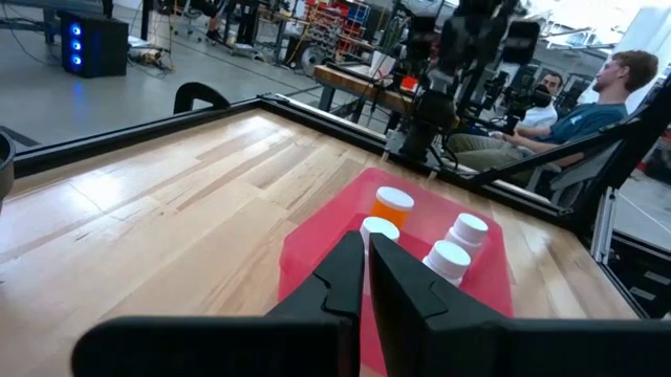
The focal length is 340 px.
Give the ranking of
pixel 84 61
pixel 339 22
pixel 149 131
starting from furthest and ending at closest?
pixel 339 22
pixel 84 61
pixel 149 131

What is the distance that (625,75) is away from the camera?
1.635 metres

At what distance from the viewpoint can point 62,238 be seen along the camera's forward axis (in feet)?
0.939

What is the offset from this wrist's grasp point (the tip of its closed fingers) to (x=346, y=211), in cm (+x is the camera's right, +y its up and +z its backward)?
(0.0, -0.3, -29.0)

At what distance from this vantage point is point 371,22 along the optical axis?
3650 mm

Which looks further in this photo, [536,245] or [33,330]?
[536,245]

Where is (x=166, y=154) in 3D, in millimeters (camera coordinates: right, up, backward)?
(-234, 51, -459)

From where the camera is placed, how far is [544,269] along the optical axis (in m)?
0.499

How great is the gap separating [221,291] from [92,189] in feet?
0.628

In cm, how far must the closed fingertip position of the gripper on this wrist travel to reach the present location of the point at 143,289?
23.6

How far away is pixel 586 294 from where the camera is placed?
470mm

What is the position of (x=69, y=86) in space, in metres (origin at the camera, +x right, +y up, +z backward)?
(-2.041, 0.803, -2.552)

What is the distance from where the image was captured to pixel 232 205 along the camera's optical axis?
40.4 cm

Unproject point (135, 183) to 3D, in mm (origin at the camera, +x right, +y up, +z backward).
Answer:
(-229, 9, -382)

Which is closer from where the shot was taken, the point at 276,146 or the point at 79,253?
the point at 79,253

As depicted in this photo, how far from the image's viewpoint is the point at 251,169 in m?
0.499

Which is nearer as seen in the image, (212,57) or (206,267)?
(206,267)

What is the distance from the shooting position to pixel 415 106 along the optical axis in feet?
2.234

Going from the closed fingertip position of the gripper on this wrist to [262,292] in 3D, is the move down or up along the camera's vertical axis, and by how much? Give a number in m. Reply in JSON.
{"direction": "down", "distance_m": 0.071}

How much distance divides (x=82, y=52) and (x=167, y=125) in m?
3.005

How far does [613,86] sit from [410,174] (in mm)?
1650

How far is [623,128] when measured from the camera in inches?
24.02

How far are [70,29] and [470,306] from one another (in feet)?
11.835

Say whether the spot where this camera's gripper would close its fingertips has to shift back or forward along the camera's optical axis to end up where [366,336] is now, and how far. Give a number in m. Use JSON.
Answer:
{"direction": "forward", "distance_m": 0.145}

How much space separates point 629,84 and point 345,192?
1.964m

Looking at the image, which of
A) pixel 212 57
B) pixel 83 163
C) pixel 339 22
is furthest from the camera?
pixel 212 57

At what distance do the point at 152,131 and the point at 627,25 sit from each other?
4385 mm
